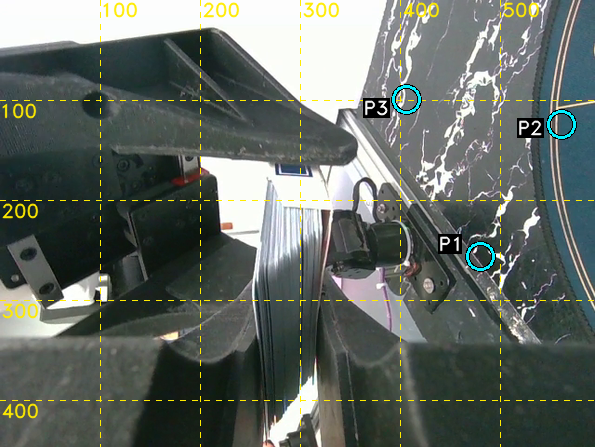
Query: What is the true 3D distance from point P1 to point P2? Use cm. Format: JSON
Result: {"result_cm": 15.2}
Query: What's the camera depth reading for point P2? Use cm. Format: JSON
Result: {"result_cm": 28.5}
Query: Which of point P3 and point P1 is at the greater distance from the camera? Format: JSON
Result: {"result": "point P3"}
